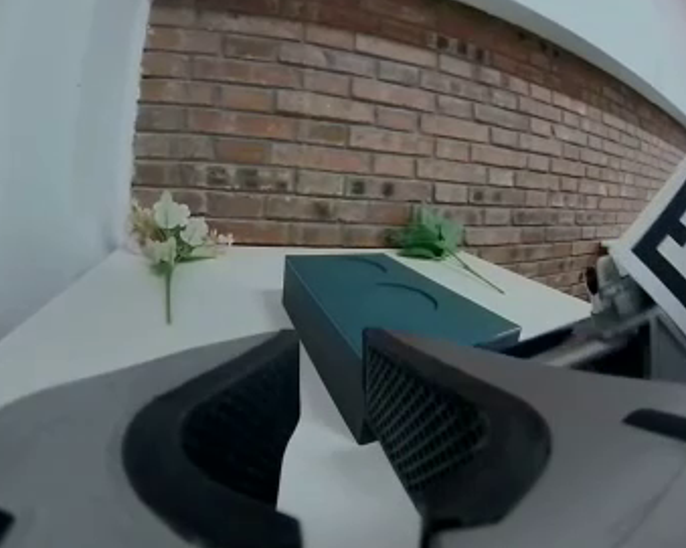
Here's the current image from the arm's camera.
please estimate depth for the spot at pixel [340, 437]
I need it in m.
approx. 0.226m
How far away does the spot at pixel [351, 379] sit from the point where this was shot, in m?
approx. 0.219m
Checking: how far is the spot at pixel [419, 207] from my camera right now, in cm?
approx. 71.6cm
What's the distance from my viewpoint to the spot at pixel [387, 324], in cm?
approx. 25.6cm
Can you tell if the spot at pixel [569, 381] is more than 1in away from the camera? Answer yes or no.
yes
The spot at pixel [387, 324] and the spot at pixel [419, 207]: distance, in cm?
approx. 52.4cm
